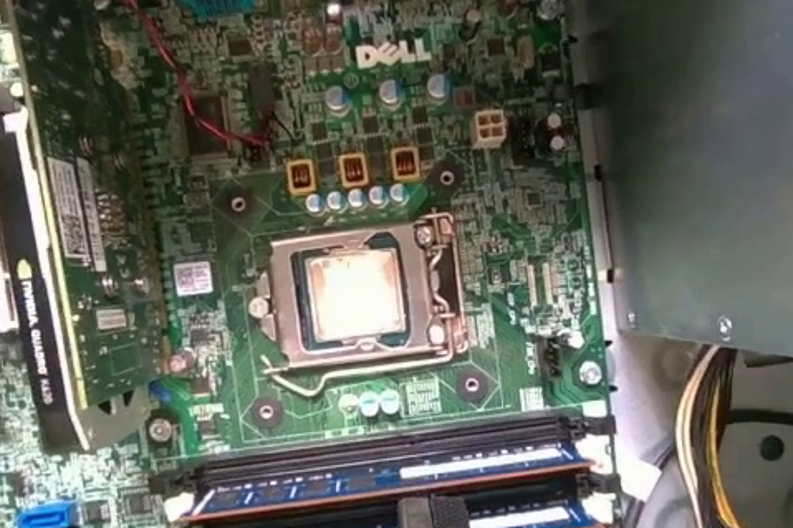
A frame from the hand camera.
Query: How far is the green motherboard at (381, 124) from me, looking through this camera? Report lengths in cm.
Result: About 23.3 centimeters.
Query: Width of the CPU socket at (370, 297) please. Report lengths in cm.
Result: 5.2 centimeters
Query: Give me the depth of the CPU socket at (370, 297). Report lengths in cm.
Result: Roughly 23.1 centimeters from the viewpoint.
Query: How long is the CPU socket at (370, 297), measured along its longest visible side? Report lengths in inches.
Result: My estimate is 2.9 inches.
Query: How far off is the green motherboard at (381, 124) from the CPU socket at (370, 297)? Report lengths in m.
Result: Looks like 0.062 meters.
